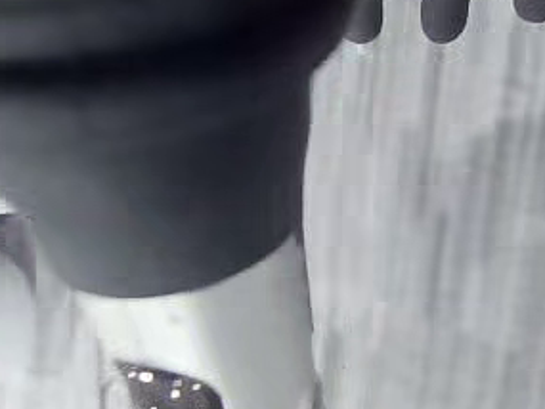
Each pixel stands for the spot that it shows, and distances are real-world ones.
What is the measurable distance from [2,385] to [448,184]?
52.43 inches

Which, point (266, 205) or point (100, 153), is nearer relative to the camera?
point (100, 153)

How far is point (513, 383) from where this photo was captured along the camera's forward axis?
0.654 m

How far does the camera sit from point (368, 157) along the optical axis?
0.787 meters

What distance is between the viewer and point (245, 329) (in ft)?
0.536

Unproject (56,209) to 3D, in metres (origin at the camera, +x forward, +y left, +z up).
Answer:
(0.129, 0.045, -0.001)

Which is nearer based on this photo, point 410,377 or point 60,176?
point 60,176

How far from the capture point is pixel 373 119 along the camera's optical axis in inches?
30.64

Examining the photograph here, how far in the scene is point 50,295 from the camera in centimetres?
140.9

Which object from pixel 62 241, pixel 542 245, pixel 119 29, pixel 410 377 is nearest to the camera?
pixel 119 29

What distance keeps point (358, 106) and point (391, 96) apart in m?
0.055

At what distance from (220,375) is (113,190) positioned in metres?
0.066

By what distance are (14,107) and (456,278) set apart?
679mm

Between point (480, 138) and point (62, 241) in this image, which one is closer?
point (62, 241)

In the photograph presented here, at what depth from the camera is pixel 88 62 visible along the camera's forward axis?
0.084m

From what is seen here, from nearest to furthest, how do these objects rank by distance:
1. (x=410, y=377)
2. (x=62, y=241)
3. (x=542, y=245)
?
(x=62, y=241) → (x=542, y=245) → (x=410, y=377)

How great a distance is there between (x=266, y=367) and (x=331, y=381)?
716mm

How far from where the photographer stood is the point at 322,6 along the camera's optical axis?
0.403 feet

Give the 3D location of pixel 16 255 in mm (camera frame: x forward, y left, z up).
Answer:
(1530, 622, -121)

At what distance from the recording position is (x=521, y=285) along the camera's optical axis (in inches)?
25.25

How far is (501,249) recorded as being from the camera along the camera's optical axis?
25.79 inches

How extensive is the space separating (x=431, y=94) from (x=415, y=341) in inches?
12.78

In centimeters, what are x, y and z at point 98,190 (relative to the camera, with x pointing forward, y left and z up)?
(12.3, 3.5, 0.3)
